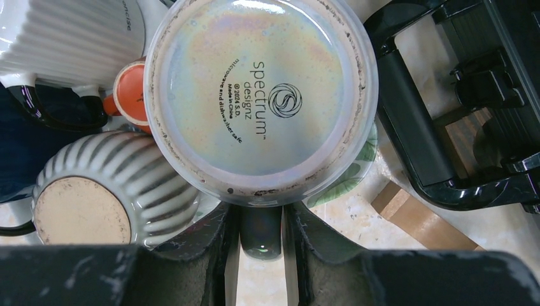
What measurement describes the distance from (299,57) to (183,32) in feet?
0.135

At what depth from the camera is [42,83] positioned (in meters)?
0.171

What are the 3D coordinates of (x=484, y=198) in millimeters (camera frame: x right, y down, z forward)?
(132, 27, 167)

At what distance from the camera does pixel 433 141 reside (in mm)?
172

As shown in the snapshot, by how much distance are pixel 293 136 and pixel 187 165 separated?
39mm

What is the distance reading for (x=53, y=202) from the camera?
0.155 meters

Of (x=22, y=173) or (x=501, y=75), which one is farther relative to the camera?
(x=22, y=173)

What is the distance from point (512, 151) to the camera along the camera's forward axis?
0.160 meters

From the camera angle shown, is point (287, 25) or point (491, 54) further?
point (491, 54)

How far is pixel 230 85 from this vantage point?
9.5 centimetres

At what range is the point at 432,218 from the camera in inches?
7.90

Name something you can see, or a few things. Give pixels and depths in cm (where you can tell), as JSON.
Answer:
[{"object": "tray", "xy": [349, 180], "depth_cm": 19.7}, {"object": "clear glass mug", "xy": [261, 95]}]

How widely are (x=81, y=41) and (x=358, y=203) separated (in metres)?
0.218

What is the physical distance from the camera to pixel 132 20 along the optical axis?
195mm

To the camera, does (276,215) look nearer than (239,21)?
No

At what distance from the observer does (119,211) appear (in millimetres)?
152

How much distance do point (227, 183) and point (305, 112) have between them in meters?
0.037

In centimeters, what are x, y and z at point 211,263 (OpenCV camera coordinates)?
(-1.3, 2.5, 6.2)
